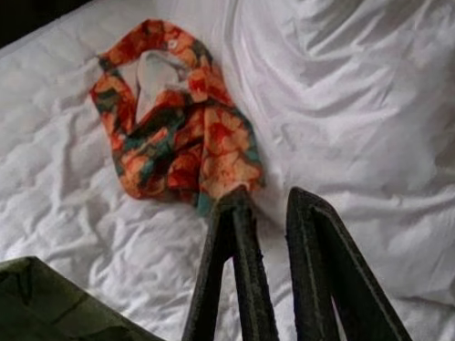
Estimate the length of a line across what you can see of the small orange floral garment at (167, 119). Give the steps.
Real size ≈ 22.2 cm
Opposite edges: (110, 146), (227, 93)
Size in pixels = √((227 − 110)² + (146 − 93)²) = 128 px
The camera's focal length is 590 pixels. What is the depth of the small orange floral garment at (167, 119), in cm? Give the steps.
Distance = focal length × real size / size in pixels = 590 × 22.2 / 128 = 102.3 cm
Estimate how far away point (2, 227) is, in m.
0.88
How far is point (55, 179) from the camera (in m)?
0.95
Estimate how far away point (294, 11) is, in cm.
91.4
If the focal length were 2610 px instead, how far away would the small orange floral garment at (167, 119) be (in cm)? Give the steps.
Distance = focal length × real size / size in pixels = 2610 × 22.2 / 128 = 452.7 cm
